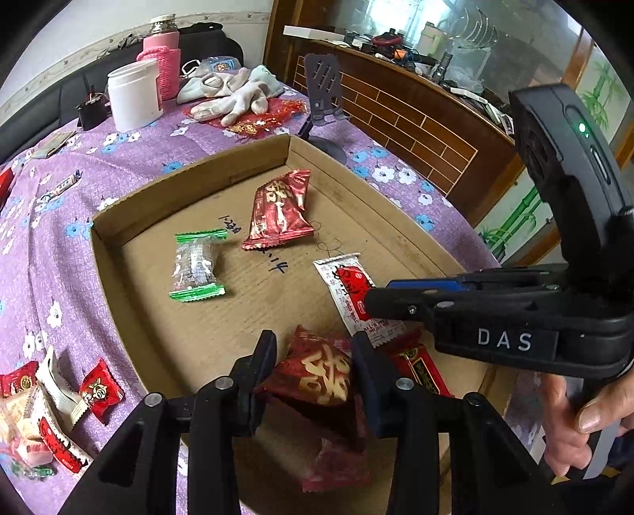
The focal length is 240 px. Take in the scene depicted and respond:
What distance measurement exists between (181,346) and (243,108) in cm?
31.4

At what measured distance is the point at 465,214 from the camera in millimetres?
744

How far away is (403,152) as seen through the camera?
2.541 ft

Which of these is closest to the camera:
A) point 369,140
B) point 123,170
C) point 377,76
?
point 123,170

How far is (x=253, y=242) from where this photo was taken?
17.6cm

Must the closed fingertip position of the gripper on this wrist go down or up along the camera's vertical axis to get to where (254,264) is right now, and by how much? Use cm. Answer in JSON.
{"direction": "up", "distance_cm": 4.1}

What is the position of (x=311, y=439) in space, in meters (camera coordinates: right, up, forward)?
(-0.001, -0.100, 0.121)

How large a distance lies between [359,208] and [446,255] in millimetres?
88

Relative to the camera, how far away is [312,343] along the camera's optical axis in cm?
11.2

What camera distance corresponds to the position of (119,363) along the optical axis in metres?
0.113

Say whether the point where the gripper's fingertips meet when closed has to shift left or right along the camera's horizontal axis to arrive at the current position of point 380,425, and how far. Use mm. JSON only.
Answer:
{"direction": "right", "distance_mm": 22}

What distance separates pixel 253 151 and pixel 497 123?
77.5 centimetres

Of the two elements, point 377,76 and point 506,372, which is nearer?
point 506,372

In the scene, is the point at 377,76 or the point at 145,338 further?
the point at 377,76

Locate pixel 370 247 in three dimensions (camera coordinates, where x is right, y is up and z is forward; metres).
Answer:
(0.050, 0.022, 0.209)

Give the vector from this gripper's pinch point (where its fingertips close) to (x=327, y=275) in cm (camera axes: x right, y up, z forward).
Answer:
(1.0, 3.3, 3.9)

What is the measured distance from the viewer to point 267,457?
4.34 inches

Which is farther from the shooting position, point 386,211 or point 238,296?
point 386,211

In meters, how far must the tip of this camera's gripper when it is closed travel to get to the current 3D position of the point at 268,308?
0.043

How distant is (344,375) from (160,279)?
0.469 ft

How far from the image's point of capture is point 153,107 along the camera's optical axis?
0.806 feet

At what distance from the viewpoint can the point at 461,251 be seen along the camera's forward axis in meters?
0.225

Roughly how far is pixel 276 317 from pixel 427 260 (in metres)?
0.132

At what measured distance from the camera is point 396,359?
141 millimetres

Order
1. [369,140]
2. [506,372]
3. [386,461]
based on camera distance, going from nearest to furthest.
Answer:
1. [386,461]
2. [506,372]
3. [369,140]

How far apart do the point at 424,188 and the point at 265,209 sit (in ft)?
0.633

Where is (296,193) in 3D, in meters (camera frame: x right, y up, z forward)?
(-0.013, 0.063, 0.187)
